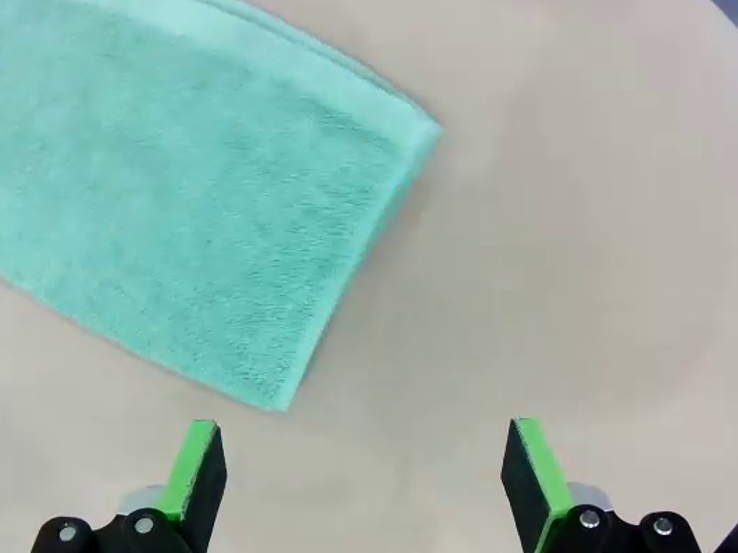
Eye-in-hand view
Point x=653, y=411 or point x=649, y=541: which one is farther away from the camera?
point x=653, y=411
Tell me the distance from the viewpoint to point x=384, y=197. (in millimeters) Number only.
242
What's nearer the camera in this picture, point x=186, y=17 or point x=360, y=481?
point x=186, y=17
